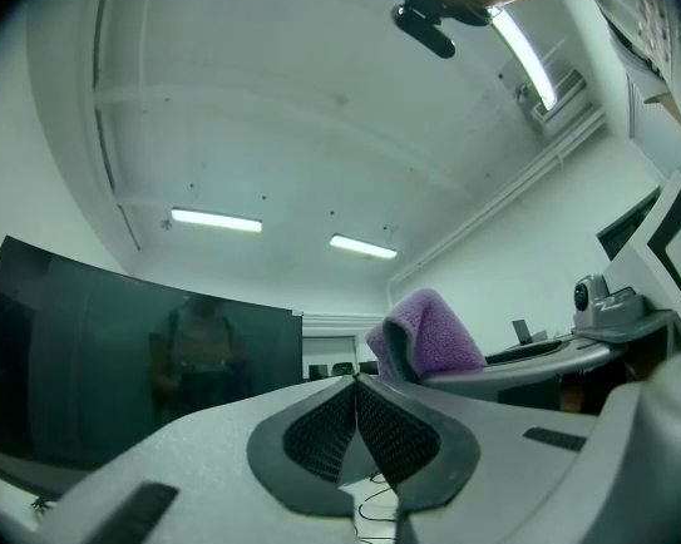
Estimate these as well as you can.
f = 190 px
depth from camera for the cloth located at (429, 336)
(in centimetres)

Around 10 cm

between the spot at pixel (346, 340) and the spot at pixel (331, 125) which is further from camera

The spot at pixel (346, 340)

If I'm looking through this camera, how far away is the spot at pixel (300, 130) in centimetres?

Around 198 cm

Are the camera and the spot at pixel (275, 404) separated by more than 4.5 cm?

Yes

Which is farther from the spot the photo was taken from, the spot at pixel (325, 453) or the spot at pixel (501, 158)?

The spot at pixel (501, 158)

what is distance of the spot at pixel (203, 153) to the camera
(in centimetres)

Around 197 cm

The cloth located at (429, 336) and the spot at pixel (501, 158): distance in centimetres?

Around 368 cm

